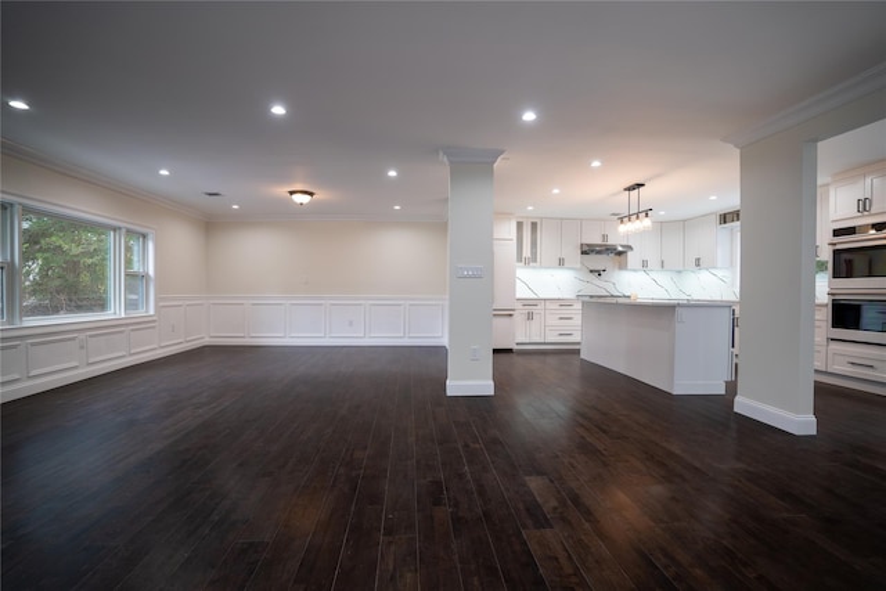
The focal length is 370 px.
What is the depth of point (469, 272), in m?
4.02
